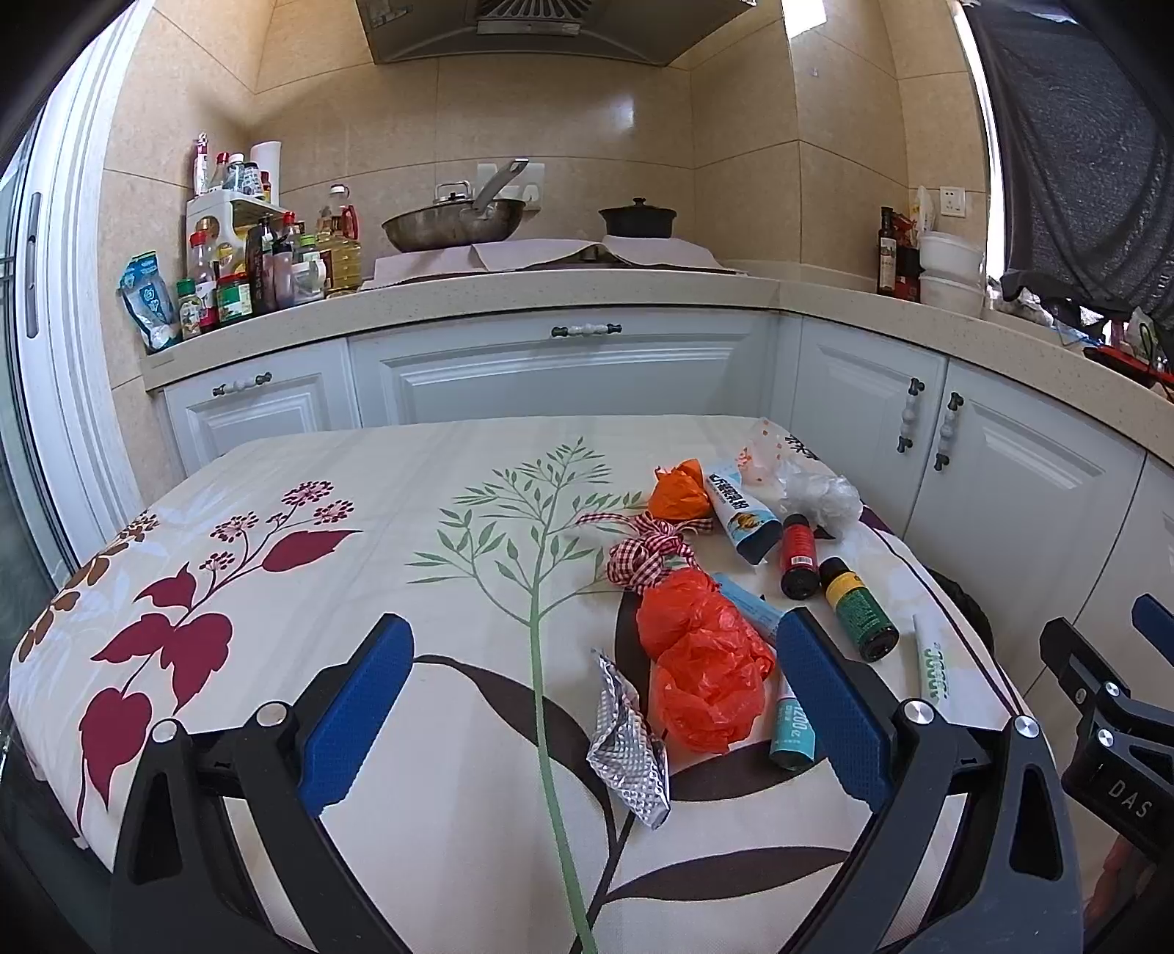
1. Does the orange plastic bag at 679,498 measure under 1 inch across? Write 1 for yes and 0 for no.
0
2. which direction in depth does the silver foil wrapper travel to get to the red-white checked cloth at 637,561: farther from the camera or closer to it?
farther
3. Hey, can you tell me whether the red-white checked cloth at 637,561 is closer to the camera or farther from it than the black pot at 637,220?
closer
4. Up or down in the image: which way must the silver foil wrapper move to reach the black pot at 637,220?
up
